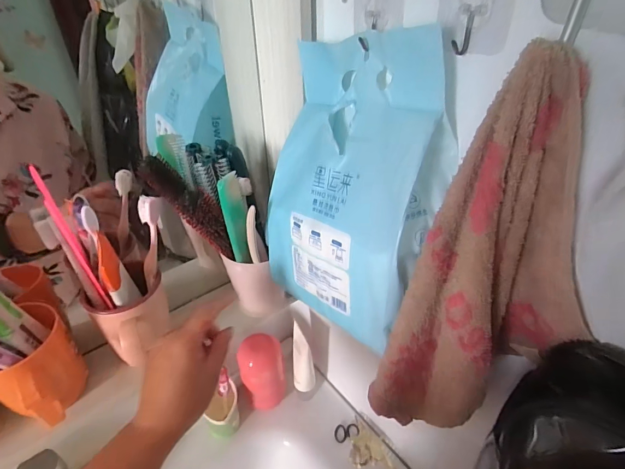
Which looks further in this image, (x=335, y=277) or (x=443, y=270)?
(x=335, y=277)

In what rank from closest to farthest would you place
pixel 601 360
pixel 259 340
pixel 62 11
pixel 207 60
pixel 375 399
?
pixel 601 360 < pixel 375 399 < pixel 207 60 < pixel 259 340 < pixel 62 11

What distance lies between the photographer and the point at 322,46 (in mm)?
363

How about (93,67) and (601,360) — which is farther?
(93,67)

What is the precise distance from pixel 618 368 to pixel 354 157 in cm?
25.2

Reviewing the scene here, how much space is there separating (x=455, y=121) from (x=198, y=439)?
2.256 ft

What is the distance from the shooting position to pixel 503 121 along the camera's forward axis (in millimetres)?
218

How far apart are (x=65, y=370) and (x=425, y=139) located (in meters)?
0.436

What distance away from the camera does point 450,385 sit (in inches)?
11.51

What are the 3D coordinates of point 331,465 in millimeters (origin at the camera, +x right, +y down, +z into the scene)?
(32, 381, 613)

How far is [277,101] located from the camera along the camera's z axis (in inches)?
17.98

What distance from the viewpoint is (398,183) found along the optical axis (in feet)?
0.973

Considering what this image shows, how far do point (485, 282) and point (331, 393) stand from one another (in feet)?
1.726

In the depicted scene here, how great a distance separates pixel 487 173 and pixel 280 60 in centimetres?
28.7

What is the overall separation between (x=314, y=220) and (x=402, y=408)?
21.0 cm

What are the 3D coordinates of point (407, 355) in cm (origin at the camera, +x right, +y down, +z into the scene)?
(8.2, 10.4, 32.0)

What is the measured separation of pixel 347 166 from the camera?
34.3cm

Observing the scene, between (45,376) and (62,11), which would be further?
(62,11)

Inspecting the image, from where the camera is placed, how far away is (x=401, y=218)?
0.289 m

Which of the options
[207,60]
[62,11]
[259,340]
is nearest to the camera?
[207,60]

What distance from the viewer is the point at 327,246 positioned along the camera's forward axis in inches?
14.01

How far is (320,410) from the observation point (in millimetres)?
672

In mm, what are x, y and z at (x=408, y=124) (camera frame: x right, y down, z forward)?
(77, -88, 298)
